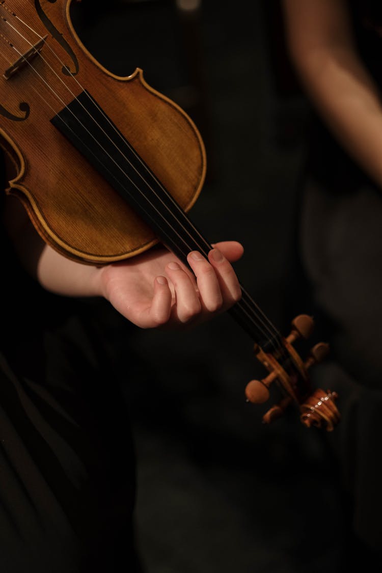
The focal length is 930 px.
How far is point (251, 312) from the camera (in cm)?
74.1
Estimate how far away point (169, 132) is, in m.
0.730
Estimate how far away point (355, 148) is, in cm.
90.8
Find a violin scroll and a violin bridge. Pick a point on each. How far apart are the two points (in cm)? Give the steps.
Violin scroll: pixel (294, 380), depth ≈ 75.3 cm
Violin bridge: pixel (24, 58), depth ≈ 68.9 cm
Gap across the image ≈ 31.9 cm
Depth gap = 75.3 - 68.9 = 6.4 cm
Distance = √(gap across the image² + depth gap²) = √(31.9² + 6.4²) = 32.5 cm
